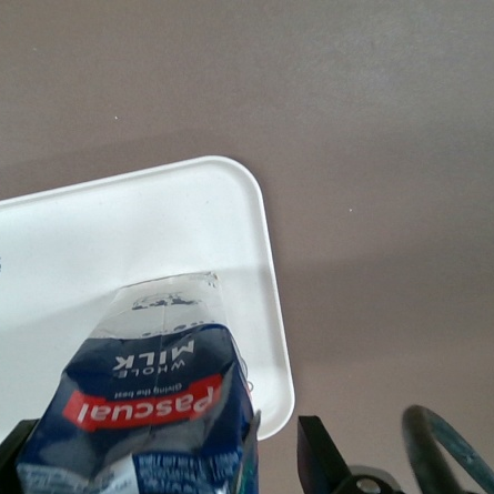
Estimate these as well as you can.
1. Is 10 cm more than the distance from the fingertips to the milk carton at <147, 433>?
yes
